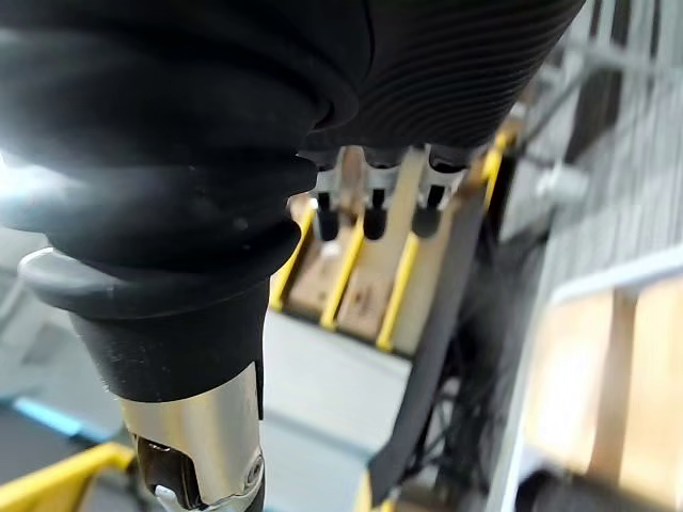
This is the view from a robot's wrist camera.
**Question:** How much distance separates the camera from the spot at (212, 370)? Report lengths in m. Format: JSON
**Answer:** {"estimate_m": 0.077}

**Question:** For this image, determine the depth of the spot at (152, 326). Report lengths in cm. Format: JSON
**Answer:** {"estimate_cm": 6.5}

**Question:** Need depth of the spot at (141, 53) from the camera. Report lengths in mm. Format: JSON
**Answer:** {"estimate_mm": 40}

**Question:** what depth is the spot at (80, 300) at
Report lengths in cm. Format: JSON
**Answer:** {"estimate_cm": 5.6}

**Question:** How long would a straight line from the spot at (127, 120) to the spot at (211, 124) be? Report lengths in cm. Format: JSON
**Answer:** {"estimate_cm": 1.1}

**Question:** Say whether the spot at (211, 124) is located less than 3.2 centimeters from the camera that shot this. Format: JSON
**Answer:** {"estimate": false}

